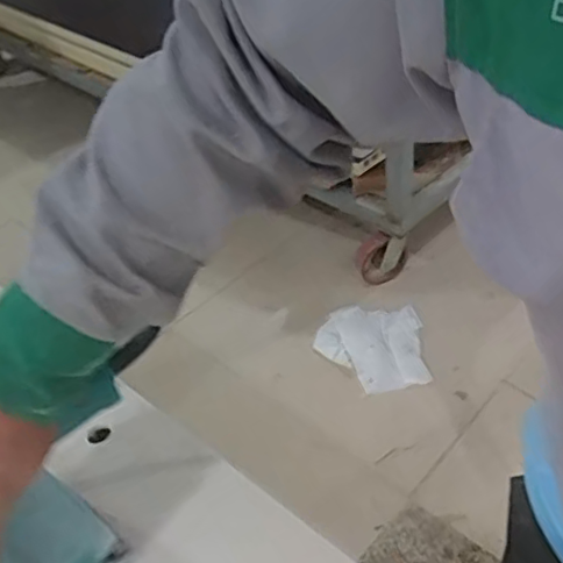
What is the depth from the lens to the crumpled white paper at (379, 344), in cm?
172.2
